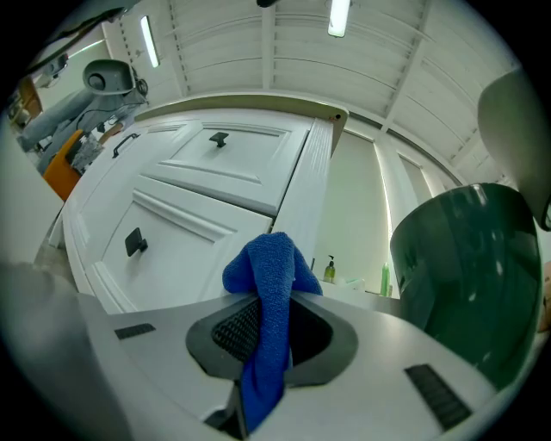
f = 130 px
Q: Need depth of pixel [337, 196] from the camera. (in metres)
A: 1.008 metres
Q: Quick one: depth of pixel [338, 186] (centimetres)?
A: 106.1 centimetres
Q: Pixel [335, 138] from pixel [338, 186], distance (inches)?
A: 33.3 inches
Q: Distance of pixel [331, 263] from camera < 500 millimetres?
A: No
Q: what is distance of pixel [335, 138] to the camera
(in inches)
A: 12.4 inches
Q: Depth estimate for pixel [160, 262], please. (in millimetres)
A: 125 millimetres
